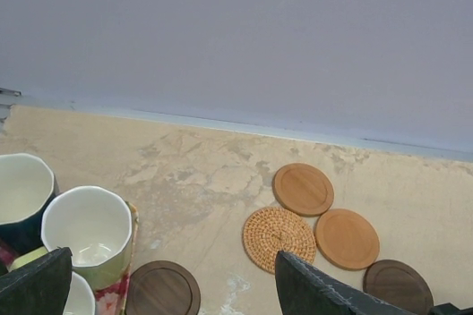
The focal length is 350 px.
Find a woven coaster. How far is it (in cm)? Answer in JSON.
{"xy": [272, 230], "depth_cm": 46.8}
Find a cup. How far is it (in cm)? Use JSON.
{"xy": [5, 194], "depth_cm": 36.1}
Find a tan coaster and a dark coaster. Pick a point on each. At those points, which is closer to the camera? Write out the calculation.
Tan coaster: pixel (303, 189), depth ≈ 50.7 cm
Dark coaster: pixel (163, 301), depth ≈ 40.4 cm
Depths: 40.4 < 50.7
Closer: dark coaster
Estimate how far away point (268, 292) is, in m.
0.43
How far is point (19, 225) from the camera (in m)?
0.32
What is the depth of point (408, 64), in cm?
47.1
